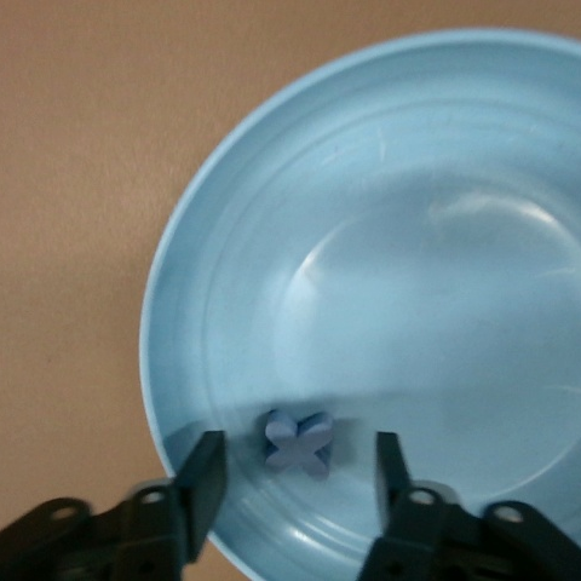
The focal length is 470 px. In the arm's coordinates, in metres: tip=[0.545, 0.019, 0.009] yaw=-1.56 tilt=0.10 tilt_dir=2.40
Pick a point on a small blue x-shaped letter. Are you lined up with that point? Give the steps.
Small blue x-shaped letter: at (295, 444)
Spot straight below the gripper: (300, 465)
Error right in the image ~ -0.001 m
Error up in the image ~ 0.009 m
Image right, in the arm's axes = (cos(yaw), sin(yaw)) = (cos(-1.56), sin(-1.56)) = (0.011, -1.000)
Image up, in the arm's axes = (-sin(yaw), cos(yaw)) = (1.000, 0.011)
Move = error right * image right + error up * image up = -0.001 * (0.011, -1.000) + 0.009 * (1.000, 0.011) = (0.009, 0.001) m
New position = tip + move = (0.545, 0.019) + (0.009, 0.001) = (0.554, 0.020) m
Distance to move = sqrt(0.009**2 + 0.001**2) = 0.009 m
Lined up (within 0.02 m)? 0.009 < 0.02, so yes
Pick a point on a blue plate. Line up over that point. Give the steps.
Blue plate: at (447, 247)
Spot straight below the gripper: (300, 465)
Error right in the image ~ 0.052 m
Error up in the image ~ 0.077 m
Image right, in the arm's axes = (cos(yaw), sin(yaw)) = (cos(-1.56), sin(-1.56)) = (0.011, -1.000)
Image up, in the arm's axes = (-sin(yaw), cos(yaw)) = (1.000, 0.011)
Move = error right * image right + error up * image up = 0.052 * (0.011, -1.000) + 0.077 * (1.000, 0.011) = (0.078, -0.051) m
New position = tip + move = (0.545, 0.019) + (0.078, -0.051) = (0.623, -0.032) m
Distance to move = sqrt(0.078**2 + (-0.051)**2) = 0.093 m
Lined up already (within 0.02 m)? 0.093 >= 0.02, so no
